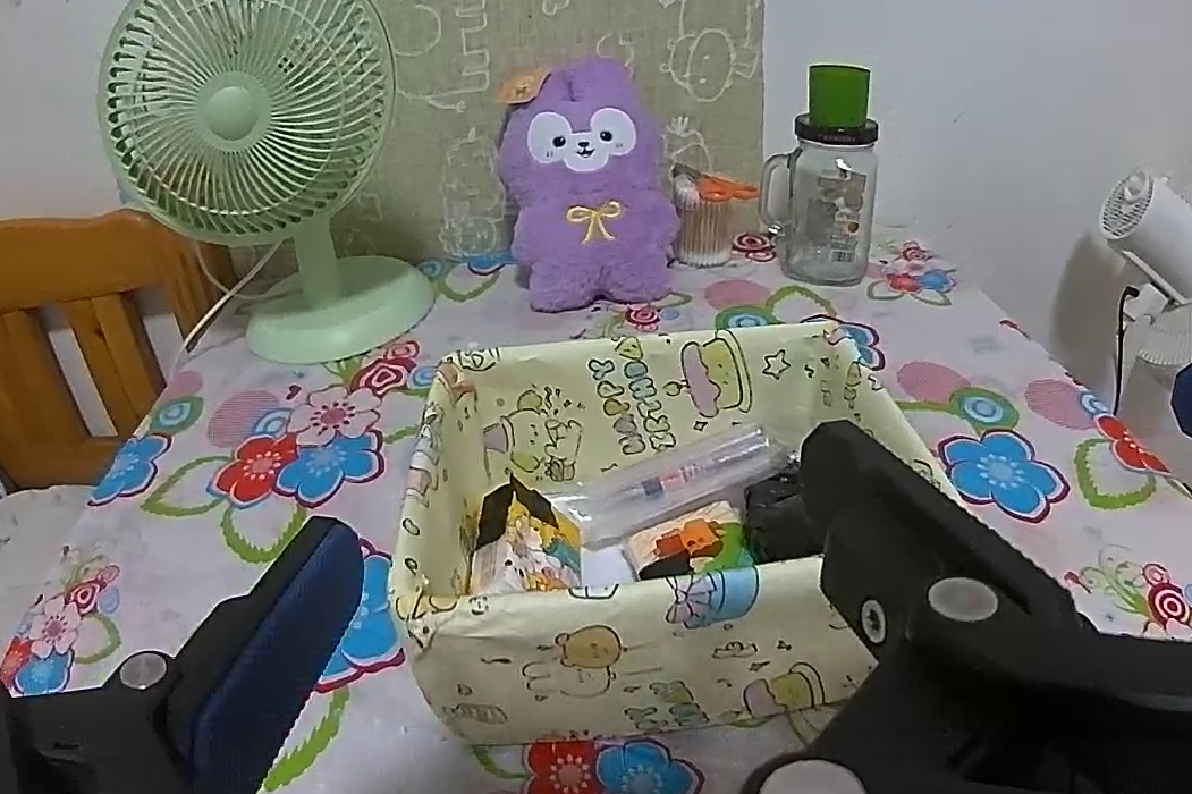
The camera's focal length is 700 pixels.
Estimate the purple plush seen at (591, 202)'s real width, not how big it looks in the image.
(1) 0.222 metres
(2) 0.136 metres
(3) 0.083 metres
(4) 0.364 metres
2
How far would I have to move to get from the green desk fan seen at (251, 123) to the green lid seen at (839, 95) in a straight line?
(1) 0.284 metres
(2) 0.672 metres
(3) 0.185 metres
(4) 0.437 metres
4
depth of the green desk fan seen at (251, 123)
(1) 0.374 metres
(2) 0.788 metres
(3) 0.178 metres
1
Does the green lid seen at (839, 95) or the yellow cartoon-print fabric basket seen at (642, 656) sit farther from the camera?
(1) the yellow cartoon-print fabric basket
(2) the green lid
2
